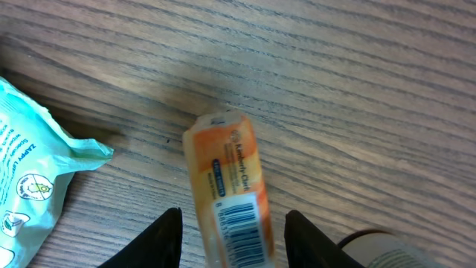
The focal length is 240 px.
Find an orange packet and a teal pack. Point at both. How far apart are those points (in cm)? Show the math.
Orange packet: pixel (230, 196), depth ≈ 8.2 cm
Teal pack: pixel (43, 155), depth ≈ 9.3 cm
Difference across the image ≈ 7.5 cm
Depth difference = 9.3 - 8.2 = 1.1 cm
Total distance = √(difference across the image² + depth difference²) = √(7.5² + 1.1²) = 7.6 cm
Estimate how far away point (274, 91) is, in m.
0.137
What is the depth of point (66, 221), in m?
0.131
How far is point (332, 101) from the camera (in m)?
0.142
